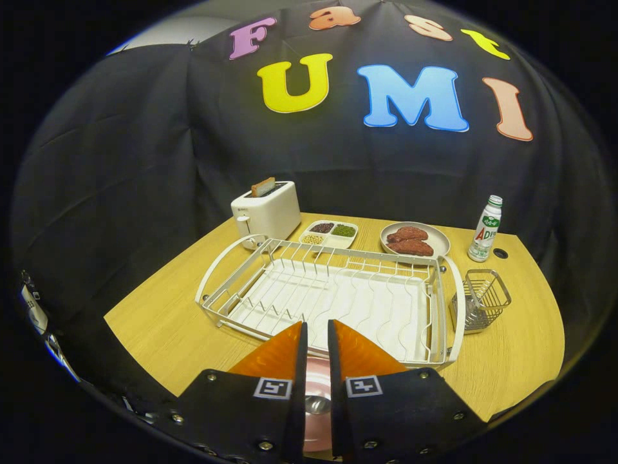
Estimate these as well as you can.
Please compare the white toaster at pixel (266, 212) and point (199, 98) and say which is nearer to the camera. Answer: The white toaster at pixel (266, 212).
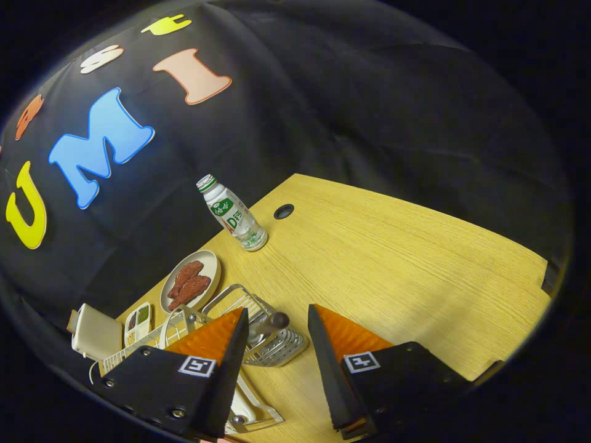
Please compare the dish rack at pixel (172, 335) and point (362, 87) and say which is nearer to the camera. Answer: The dish rack at pixel (172, 335).
